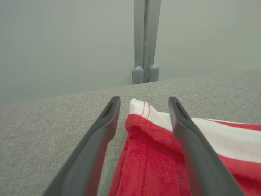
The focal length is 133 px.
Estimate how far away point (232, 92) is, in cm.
20.3
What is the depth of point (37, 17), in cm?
31.4
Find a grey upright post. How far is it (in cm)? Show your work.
Pixel: (148, 40)
Edges: (134, 42), (156, 42)
Span in pixels = 156 - 134 = 22 px
Physical span ~ 7.4 cm
Distance from the camera = focal length * physical span / span in pixels = 133 * 7.4 / 22 = 44.7 cm
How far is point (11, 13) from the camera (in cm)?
29.3
